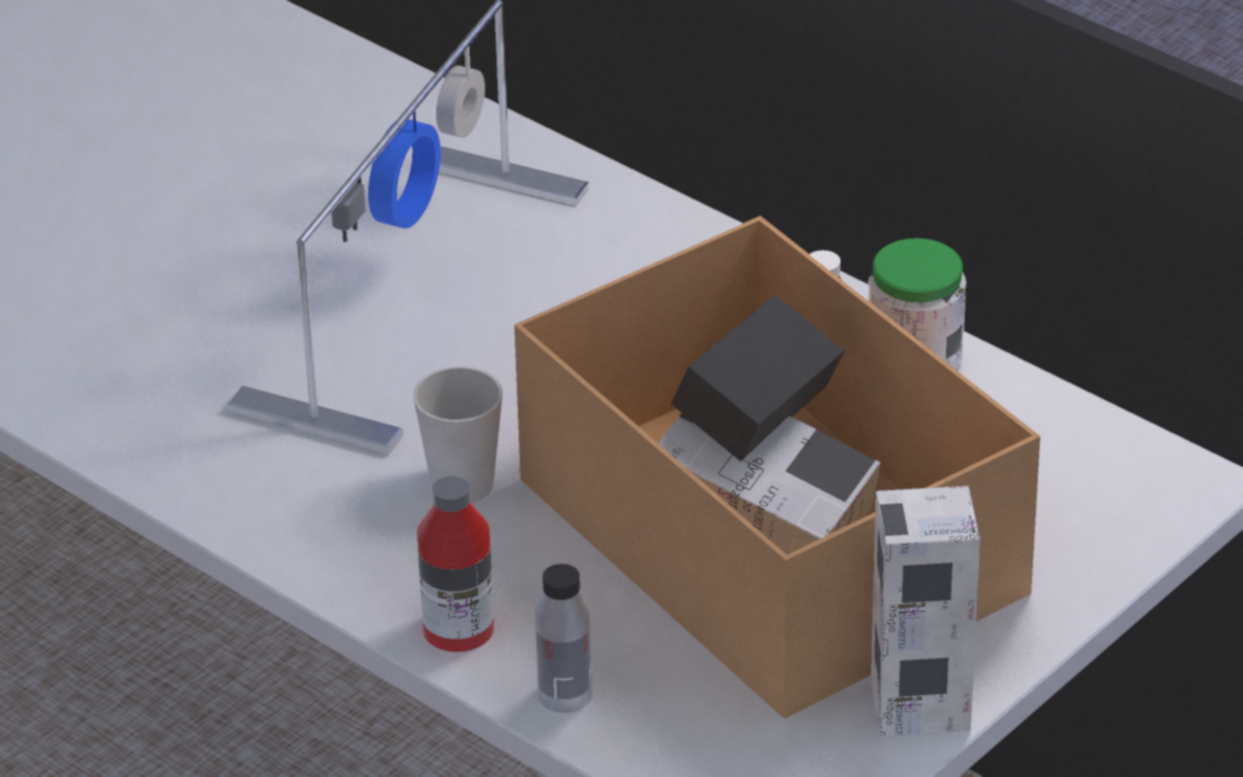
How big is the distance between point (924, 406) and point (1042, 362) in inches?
24.27

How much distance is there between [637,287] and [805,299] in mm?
150

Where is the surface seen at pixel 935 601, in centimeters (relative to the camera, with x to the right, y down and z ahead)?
(24.7, 16.8, 332.3)

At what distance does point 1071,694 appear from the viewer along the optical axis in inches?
172.43

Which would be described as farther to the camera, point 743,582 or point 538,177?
point 538,177

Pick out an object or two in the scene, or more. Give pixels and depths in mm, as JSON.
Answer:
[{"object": "cup", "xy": [460, 425], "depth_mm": 3580}]

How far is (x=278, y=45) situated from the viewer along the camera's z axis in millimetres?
4213

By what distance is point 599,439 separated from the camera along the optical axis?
3515mm

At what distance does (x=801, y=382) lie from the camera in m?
3.537

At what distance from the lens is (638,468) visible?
11.404ft

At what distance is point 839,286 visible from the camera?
360.7 cm

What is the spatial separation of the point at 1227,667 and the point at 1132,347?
362 mm

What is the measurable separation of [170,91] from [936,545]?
46.47 inches

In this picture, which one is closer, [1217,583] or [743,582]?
[743,582]

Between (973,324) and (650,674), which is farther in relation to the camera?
(973,324)

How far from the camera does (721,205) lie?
4.373 meters

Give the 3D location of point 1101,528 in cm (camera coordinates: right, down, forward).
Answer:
(41.0, 12.0, 360.8)

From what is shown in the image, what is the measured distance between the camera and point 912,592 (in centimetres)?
331.6
